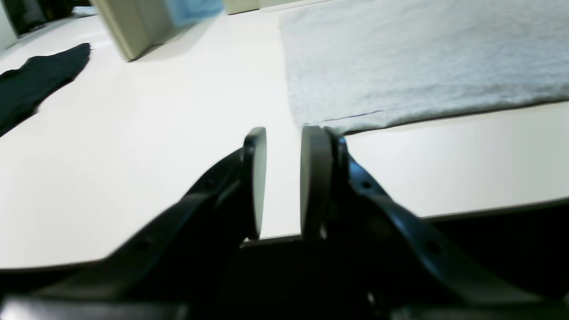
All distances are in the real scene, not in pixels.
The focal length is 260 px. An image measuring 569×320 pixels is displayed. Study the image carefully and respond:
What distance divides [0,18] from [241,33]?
104.7cm

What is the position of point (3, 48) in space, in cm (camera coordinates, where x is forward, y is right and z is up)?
(96.3, -102.9, 41.0)

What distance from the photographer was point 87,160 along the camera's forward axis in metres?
0.33

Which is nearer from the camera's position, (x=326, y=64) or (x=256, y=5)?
(x=326, y=64)

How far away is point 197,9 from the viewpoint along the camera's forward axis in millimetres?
841

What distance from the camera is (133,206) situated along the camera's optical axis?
0.809ft

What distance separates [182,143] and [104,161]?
99mm

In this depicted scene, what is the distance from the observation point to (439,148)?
218 mm

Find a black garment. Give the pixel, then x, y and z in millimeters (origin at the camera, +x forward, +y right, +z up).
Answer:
[26,91], at (552, -539, 143)

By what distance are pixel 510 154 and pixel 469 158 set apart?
0.03 meters

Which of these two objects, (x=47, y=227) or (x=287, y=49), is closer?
(x=47, y=227)

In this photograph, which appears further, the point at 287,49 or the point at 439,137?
the point at 287,49

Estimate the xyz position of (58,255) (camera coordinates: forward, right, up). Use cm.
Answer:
(22.3, -19.1, -8.1)

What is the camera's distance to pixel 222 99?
0.37 metres

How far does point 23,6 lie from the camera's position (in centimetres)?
106.9

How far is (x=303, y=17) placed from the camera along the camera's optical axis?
55.7 centimetres

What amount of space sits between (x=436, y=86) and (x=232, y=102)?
0.25m

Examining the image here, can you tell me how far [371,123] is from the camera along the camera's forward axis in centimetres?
25.7
